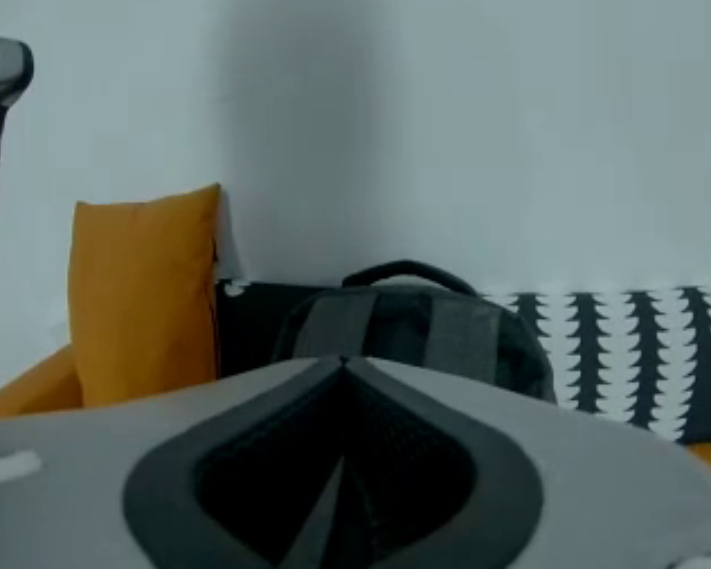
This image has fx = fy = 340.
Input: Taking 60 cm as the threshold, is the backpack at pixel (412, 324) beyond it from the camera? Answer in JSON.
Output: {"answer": false}
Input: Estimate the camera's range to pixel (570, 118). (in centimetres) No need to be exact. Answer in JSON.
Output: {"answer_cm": 29}
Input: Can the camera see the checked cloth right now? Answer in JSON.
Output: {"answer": false}
